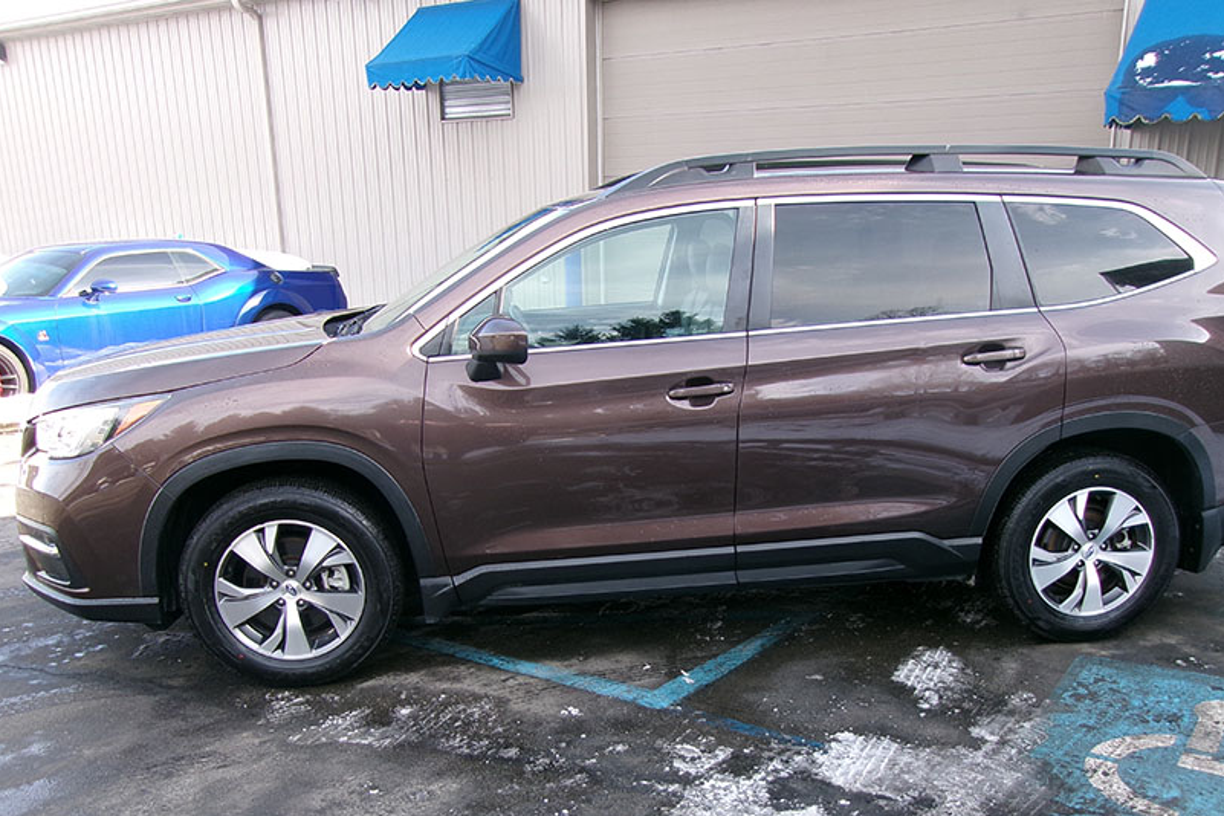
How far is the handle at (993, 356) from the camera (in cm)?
414.6
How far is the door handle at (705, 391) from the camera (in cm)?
403.1
